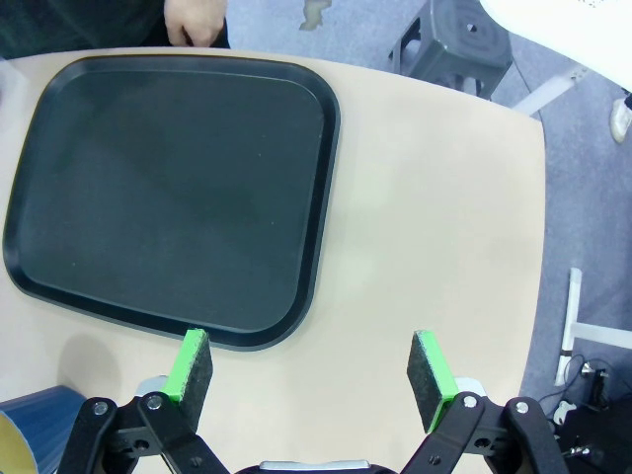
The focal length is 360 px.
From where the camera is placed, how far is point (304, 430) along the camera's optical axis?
303 mm

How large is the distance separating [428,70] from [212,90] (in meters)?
0.85

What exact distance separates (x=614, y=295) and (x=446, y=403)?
1.72 meters

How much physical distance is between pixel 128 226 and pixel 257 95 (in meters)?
0.17

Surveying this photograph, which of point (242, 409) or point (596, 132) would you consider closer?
point (242, 409)

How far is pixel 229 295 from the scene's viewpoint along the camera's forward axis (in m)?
0.30

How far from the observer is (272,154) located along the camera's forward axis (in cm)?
31.4

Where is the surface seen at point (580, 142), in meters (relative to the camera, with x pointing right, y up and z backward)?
(1.169, 0.460, -1.224)

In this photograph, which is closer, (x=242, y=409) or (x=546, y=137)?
(x=242, y=409)

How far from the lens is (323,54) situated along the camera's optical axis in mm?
1190

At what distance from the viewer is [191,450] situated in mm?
77

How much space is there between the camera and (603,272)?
3.927 feet

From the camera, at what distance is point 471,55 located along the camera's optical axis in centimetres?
84.0

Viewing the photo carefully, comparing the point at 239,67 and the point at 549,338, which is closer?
the point at 239,67

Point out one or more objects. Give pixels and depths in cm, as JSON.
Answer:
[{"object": "tan table", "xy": [425, 218], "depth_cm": 32.1}, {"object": "dark-blue mug", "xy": [35, 416], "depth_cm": 20.5}]

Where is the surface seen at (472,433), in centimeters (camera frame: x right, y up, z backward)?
(4.0, -4.8, -7.7)

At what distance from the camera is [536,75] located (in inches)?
49.24

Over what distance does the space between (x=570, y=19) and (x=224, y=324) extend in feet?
2.06
